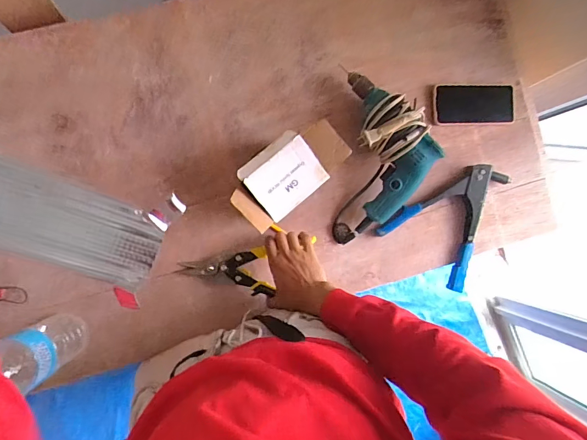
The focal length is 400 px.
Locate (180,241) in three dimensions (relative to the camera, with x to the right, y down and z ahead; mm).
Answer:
(-204, 39, 721)

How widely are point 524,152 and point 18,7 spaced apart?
981 mm

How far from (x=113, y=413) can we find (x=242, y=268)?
0.347 meters

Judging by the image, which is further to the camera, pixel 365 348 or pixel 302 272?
pixel 302 272

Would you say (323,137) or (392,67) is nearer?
(323,137)

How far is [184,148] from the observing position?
0.729 m

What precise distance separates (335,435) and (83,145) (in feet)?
2.045

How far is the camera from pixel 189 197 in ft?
2.385

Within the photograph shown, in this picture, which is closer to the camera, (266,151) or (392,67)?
(266,151)

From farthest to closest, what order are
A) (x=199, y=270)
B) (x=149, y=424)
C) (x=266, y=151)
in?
(x=199, y=270)
(x=266, y=151)
(x=149, y=424)

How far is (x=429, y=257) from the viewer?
0.775 metres

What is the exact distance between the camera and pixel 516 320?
155.1 cm

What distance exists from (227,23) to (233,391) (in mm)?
635

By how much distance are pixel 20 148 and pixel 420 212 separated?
0.726 m

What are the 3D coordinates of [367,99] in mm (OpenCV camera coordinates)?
(131, -215, 715)

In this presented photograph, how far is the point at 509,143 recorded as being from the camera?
786 mm

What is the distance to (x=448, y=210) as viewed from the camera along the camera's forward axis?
77.2 cm

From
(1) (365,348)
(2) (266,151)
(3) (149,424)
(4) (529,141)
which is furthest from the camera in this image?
(4) (529,141)

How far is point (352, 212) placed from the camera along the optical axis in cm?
74.4

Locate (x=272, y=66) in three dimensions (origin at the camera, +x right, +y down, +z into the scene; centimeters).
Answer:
(-3.9, -28.6, 74.5)

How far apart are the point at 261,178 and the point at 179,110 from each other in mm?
225

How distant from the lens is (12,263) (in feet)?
2.231

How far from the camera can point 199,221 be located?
2.388 ft
